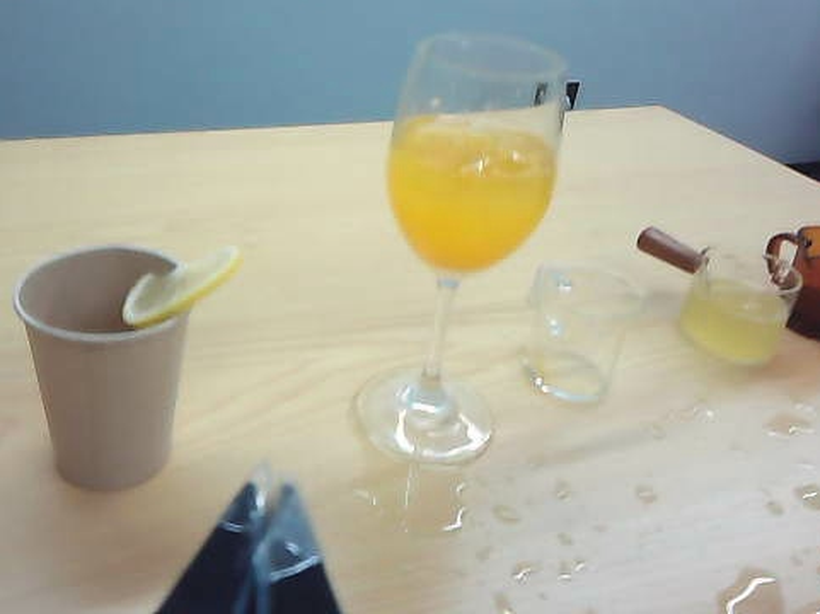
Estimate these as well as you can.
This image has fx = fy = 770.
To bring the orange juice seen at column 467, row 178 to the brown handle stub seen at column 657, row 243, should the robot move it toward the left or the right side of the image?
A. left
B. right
B
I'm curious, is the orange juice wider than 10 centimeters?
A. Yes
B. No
B
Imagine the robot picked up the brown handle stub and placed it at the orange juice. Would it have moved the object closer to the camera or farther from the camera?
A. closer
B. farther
A
